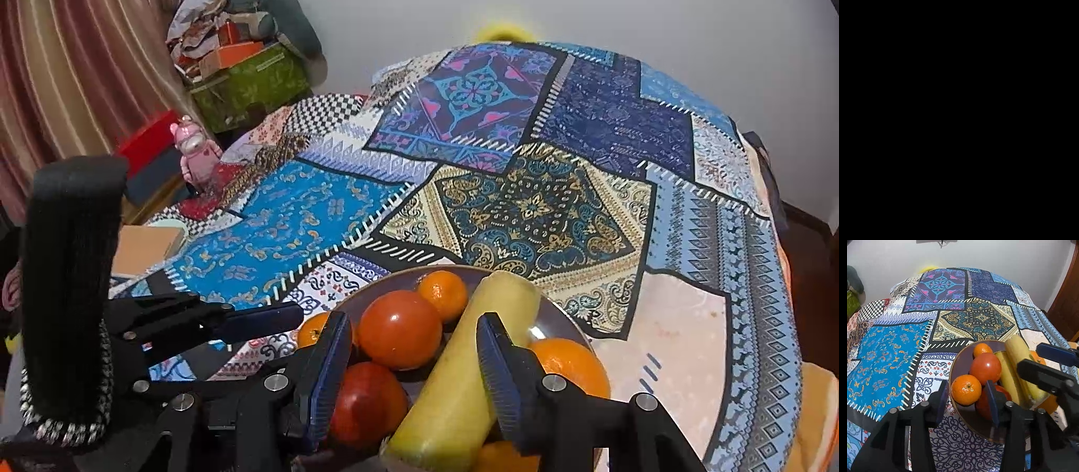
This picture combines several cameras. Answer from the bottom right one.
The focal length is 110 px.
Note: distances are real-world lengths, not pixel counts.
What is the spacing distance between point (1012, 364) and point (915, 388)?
0.513 feet

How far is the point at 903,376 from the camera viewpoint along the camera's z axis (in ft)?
0.535

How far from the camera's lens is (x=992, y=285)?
1.267ft

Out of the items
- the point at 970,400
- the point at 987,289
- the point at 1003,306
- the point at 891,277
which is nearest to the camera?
the point at 970,400

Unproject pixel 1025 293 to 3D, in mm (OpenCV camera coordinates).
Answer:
(318, -323, 432)

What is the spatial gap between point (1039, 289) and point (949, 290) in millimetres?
1847

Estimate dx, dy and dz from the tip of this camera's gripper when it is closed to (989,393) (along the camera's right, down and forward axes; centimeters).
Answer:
(1.8, 0.0, -3.7)

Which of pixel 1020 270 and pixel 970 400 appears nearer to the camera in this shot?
pixel 970 400

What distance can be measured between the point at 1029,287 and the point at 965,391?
74.60 inches

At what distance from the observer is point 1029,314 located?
333 millimetres

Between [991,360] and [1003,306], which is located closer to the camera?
[991,360]

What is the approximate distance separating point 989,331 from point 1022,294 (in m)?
0.334

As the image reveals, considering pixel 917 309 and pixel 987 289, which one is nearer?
pixel 917 309

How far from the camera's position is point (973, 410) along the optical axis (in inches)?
5.29

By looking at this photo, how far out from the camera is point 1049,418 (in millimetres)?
50

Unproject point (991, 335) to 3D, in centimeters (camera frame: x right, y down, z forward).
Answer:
(6.6, -4.8, 24.5)

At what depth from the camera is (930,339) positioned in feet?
0.762

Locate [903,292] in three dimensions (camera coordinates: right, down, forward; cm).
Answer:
(-24.9, -26.3, 35.1)

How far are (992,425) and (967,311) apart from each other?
0.282 meters

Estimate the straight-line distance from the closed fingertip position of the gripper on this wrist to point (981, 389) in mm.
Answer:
21

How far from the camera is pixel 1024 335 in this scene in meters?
0.271

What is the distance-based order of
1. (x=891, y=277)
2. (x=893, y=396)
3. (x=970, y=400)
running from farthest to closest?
(x=891, y=277) > (x=893, y=396) > (x=970, y=400)

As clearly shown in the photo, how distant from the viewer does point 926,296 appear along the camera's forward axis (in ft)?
1.044

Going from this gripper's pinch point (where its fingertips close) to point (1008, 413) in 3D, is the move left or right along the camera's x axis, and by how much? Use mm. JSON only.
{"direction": "right", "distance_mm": 27}

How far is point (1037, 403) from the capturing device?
9.9 cm

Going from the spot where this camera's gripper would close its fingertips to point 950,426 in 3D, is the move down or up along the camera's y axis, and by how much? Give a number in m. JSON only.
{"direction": "down", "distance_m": 0.066}

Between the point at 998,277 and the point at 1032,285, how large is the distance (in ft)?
4.521
